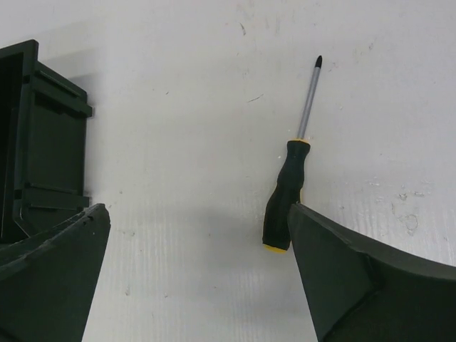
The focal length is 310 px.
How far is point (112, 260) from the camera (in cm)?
27.2
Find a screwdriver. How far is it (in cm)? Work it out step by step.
Location: (285, 197)
Endpoints: (272, 250), (319, 55)
Size in pixels = √((319 − 272)² + (250 − 55)²) = 201 px
Actual size ≈ 16.0 cm
Depth = focal length × actual size / size in pixels = 310 × 16.0 / 201 = 24.7 cm
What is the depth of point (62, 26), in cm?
34.0
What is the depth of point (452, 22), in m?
0.226
